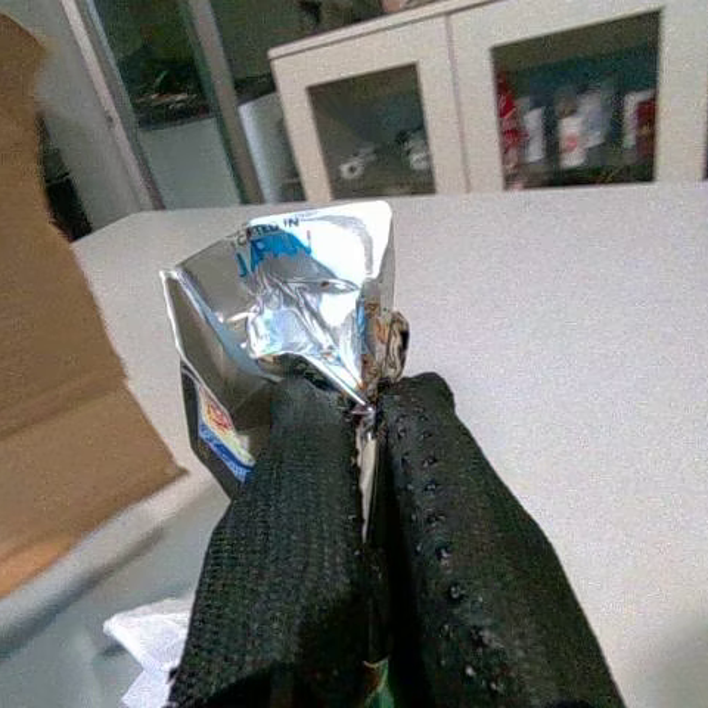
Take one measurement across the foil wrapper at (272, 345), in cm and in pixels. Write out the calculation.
Real size ≈ 4.2 cm
Edges: (182, 362), (404, 322)
Size in the image = sqrt((404 - 182)^2 + (362 - 322)^2) = 226 px
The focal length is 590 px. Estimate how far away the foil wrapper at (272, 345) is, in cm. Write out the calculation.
Distance = focal length * real size / size in the image = 590 * 4.2 / 226 = 11.0 cm
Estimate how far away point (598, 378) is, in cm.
30.3
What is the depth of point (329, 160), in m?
1.090
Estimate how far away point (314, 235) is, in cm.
11.1
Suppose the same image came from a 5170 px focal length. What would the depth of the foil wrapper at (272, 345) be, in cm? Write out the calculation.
Distance = focal length * real size / size in the image = 5170 * 4.2 / 226 = 96.1 cm
